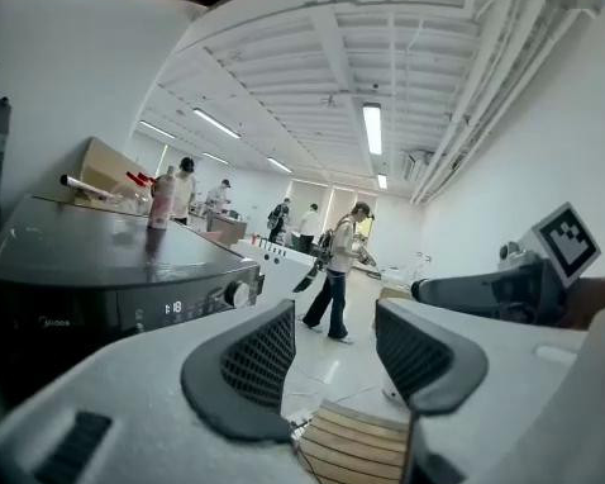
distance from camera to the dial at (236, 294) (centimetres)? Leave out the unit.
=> 48.3
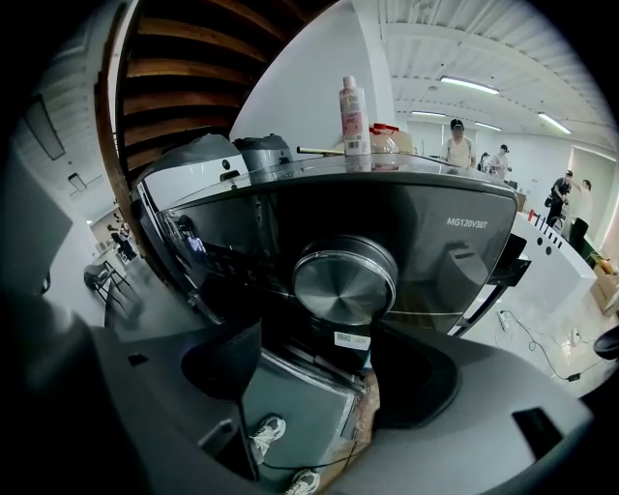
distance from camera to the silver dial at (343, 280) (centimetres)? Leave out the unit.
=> 7.7
